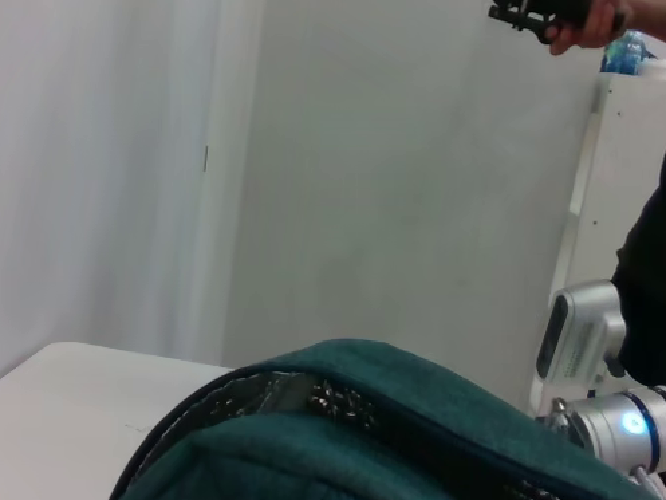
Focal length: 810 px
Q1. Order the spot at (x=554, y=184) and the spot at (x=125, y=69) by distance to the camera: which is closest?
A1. spot at (x=125, y=69)

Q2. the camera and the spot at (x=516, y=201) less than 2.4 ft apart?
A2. no

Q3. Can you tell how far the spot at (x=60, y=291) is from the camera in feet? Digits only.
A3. 2.6

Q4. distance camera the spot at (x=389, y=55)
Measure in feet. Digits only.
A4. 5.2

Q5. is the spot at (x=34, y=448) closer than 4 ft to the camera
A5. yes

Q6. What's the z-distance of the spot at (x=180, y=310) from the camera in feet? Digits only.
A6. 4.3

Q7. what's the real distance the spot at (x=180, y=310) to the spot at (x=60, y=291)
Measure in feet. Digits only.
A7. 1.7

